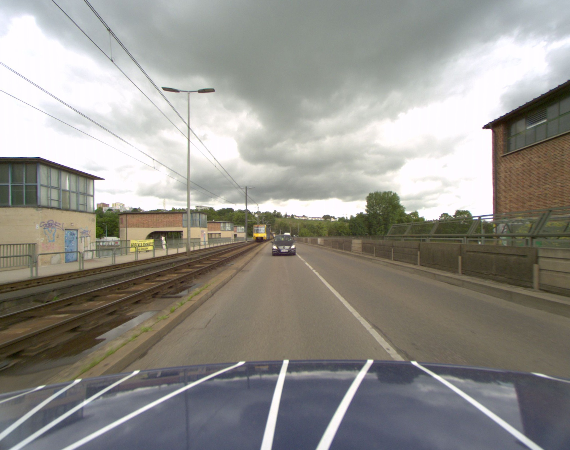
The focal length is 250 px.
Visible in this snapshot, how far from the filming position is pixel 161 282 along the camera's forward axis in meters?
8.65

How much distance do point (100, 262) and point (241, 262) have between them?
356 inches

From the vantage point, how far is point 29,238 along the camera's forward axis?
12.7 meters

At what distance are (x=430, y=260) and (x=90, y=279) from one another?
1175cm

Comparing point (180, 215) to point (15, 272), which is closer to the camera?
point (15, 272)

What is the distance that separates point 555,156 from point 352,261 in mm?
11804

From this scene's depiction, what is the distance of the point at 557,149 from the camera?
42.9 feet

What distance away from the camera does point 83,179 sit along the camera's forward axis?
16.0 m

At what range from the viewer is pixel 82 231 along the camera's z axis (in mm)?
15536

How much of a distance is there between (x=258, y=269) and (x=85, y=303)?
708cm

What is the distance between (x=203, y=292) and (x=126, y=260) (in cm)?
1342

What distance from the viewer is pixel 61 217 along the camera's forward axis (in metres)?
14.1

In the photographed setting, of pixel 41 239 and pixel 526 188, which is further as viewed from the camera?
pixel 526 188

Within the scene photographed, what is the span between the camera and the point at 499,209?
53.8 feet

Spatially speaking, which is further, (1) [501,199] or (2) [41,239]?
(1) [501,199]

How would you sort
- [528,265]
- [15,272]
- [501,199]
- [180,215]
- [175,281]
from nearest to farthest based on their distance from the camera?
[528,265], [175,281], [15,272], [501,199], [180,215]

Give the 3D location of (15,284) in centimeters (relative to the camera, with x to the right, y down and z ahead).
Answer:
(-978, 217, 902)

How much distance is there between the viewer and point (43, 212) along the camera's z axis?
513 inches

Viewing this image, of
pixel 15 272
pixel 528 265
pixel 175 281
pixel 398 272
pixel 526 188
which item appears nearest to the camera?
pixel 528 265

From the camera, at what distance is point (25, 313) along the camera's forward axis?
5.25m

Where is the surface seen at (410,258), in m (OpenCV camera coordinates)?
(5.03, 1.35, 9.87)

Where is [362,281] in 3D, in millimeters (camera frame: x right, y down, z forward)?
(2612, 1919, 8315)

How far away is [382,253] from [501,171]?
11149 millimetres
